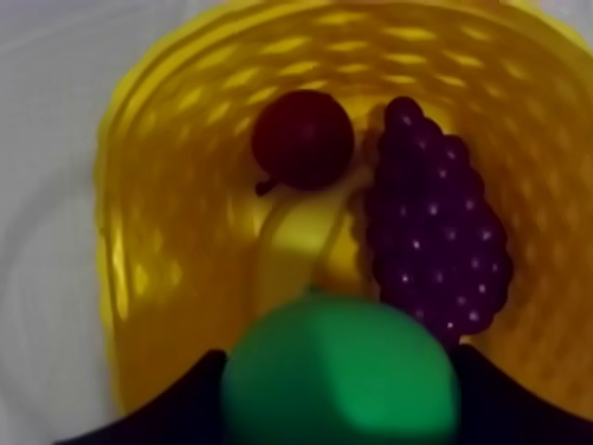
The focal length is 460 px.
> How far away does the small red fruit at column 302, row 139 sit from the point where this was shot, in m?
0.219 meters
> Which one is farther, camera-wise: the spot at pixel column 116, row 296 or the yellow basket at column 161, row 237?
the yellow basket at column 161, row 237
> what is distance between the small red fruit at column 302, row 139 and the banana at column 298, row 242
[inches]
2.2 inches
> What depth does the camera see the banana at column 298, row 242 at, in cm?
24.0 centimeters
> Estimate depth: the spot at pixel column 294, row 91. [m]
0.220 meters
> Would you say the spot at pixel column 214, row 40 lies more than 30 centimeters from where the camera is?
no
